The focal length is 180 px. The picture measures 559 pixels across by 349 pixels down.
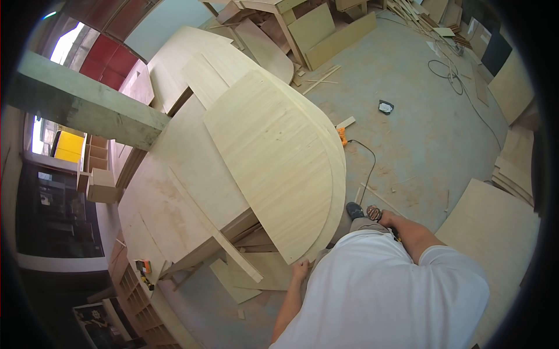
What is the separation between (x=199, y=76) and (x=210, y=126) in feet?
2.332

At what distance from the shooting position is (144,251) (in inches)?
57.31

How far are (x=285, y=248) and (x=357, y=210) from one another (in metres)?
0.689

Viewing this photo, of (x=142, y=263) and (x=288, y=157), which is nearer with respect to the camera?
(x=288, y=157)

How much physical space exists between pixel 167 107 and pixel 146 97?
25.84 inches

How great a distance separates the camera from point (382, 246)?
353mm

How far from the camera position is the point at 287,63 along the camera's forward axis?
1637 millimetres

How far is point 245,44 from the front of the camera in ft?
6.512

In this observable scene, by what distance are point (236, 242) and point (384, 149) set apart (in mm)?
1530

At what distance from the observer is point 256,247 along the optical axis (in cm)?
154.4

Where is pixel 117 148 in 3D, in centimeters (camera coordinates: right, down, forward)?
(-264.2, -40.4, 219.1)

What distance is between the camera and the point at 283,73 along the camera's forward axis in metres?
1.663

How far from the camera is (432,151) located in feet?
3.628

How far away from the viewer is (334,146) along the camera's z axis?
34.90 inches

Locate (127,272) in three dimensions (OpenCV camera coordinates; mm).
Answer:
(-2440, 1688, 1918)

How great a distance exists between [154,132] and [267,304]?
6.752 ft

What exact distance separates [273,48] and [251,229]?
1.982 metres

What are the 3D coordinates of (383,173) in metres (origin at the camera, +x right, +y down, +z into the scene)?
(0.911, 0.012, 1.253)

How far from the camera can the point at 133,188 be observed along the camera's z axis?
5.561ft
